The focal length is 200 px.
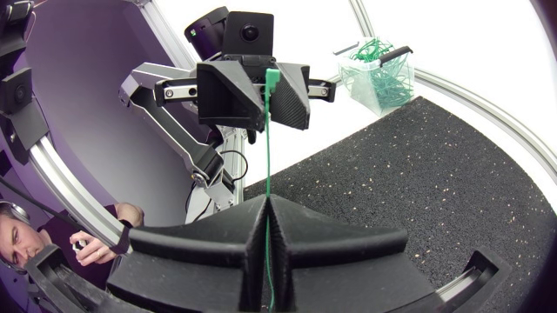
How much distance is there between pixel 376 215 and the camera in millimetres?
293

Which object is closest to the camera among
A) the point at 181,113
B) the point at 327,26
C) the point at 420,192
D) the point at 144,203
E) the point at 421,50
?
the point at 420,192

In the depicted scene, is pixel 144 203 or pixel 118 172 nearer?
pixel 118 172

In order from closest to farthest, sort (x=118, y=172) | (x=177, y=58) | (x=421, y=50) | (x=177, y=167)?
(x=421, y=50), (x=177, y=58), (x=118, y=172), (x=177, y=167)

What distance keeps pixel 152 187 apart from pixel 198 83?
180.1 cm

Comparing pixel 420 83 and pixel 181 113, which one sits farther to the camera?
pixel 181 113

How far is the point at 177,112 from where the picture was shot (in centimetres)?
246.3

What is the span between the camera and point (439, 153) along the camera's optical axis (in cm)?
29.7

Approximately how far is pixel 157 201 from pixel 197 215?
1284 millimetres

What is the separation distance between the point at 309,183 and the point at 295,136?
0.229 m

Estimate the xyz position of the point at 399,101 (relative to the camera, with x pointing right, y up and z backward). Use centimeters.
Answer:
(36.4, 12.8, -46.0)

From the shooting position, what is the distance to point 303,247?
3.9cm

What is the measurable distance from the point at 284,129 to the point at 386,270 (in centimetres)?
67.9

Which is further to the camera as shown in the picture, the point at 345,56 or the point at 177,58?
the point at 177,58

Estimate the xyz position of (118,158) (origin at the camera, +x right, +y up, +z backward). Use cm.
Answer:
(-126.8, -10.0, -130.2)

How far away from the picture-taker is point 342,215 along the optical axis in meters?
0.332

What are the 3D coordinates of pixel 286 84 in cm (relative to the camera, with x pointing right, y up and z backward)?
(1.0, 3.9, -11.9)

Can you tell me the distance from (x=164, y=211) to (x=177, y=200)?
23.9 cm

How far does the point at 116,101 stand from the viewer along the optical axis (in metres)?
1.474

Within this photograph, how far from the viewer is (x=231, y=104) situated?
0.147 m

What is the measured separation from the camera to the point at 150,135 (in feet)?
6.061

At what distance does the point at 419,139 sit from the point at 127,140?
2005 millimetres

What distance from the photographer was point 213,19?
18.8 cm
